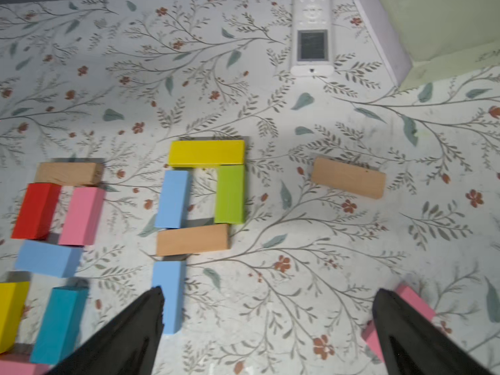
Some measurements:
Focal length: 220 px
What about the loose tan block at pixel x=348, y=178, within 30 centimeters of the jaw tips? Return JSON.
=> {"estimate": true}
